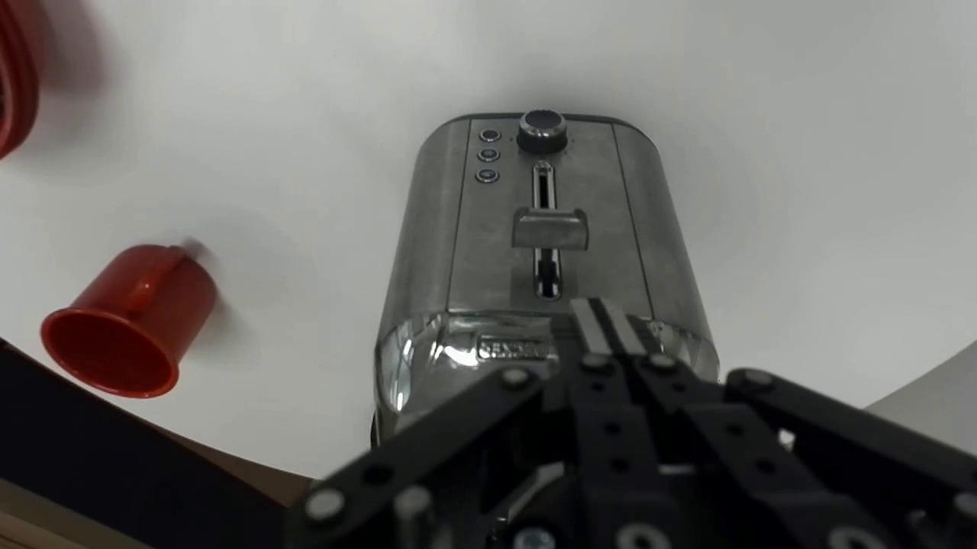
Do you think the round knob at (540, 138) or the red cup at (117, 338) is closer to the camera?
The round knob.
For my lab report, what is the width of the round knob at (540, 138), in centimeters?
Approximately 2.3 cm.
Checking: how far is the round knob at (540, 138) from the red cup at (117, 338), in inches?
Approximately 14.4 in.
